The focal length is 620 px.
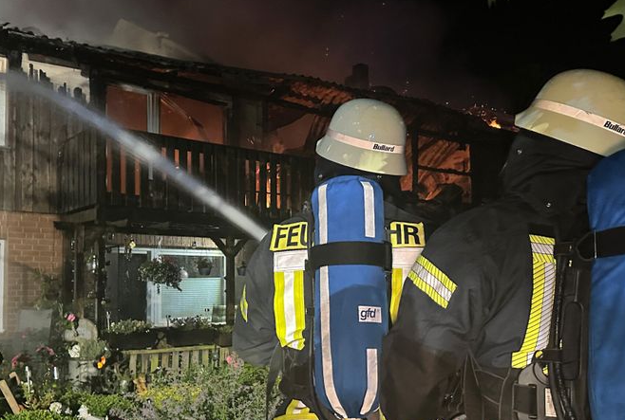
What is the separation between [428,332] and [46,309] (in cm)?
926

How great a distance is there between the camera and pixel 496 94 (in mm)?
20266

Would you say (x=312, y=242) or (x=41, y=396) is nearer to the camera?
(x=312, y=242)

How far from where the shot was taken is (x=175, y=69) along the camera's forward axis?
429 inches

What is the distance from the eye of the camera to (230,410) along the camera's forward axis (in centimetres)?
526

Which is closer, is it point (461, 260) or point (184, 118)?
point (461, 260)

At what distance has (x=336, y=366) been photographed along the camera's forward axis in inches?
81.2

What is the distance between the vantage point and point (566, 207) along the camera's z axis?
1905 mm

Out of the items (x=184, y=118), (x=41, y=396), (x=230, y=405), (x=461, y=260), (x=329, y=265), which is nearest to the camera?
(x=461, y=260)

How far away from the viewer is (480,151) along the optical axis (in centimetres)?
1674

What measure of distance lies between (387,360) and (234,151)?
31.0 ft

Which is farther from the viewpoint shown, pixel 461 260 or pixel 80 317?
pixel 80 317

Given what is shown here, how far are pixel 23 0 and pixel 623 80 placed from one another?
510 inches

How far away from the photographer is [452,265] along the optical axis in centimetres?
182

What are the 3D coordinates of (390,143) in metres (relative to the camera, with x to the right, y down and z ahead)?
(0.32, -0.27, 2.58)

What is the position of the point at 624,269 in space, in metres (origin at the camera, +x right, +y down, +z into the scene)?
(0.78, 0.15, 1.58)

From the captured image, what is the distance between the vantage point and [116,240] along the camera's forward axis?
41.1ft

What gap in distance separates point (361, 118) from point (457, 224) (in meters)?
0.84

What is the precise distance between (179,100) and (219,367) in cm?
717

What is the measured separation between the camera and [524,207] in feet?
6.40

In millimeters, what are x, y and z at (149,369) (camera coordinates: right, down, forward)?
(-2334, 2284, 8638)

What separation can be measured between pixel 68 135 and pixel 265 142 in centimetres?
404

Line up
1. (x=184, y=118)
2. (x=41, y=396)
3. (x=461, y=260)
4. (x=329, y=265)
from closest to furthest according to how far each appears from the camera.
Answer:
1. (x=461, y=260)
2. (x=329, y=265)
3. (x=41, y=396)
4. (x=184, y=118)
